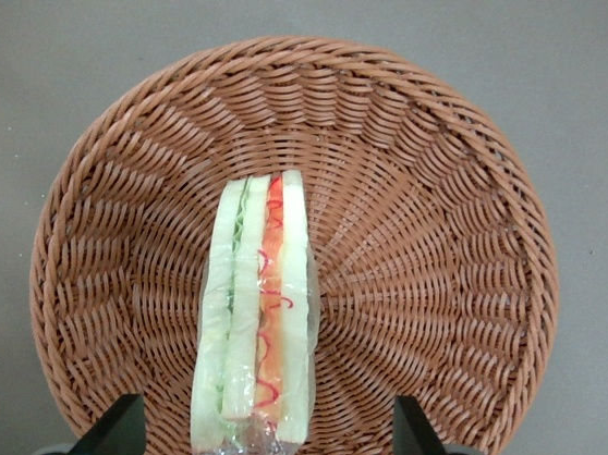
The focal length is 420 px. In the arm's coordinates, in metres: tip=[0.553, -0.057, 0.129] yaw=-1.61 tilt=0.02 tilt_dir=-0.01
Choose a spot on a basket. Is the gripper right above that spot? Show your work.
Basket: at (442, 273)
Where the gripper would land: (273, 392)
Error right in the image ≈ 0.103 m
Error up in the image ≈ 0.031 m
Image right, in the arm's axes = (cos(yaw), sin(yaw)) = (cos(-1.61), sin(-1.61)) = (-0.039, -0.999)
Image up, in the arm's axes = (-sin(yaw), cos(yaw)) = (0.999, -0.039)
Move = error right × image right + error up × image up = 0.103 × (-0.039, -0.999) + 0.031 × (0.999, -0.039) = (0.027, -0.104) m
Target = tip + move = (0.553, -0.057) + (0.027, -0.104) = (0.580, -0.161) m
Distance to move = √(0.027² + (-0.104)²) = 0.107 m
Lined up (within 0.02 m)? 0.107 ≥ 0.02, so no
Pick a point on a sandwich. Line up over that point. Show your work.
Sandwich: at (254, 327)
Where the gripper would land: (273, 392)
Error right in the image ≈ -0.009 m
Error up in the image ≈ 0.023 m
Image right, in the arm's axes = (cos(yaw), sin(yaw)) = (cos(-1.61), sin(-1.61)) = (-0.039, -0.999)
Image up, in the arm's axes = (-sin(yaw), cos(yaw)) = (0.999, -0.039)
Move = error right × image right + error up × image up = -0.009 × (-0.039, -0.999) + 0.023 × (0.999, -0.039) = (0.023, 0.008) m
Target = tip + move = (0.553, -0.057) + (0.023, 0.008) = (0.576, -0.049) m
Distance to move = √(0.023² + 0.008²) = 0.024 m
Already lined up (within 0.02 m)? 0.024 ≥ 0.02, so no
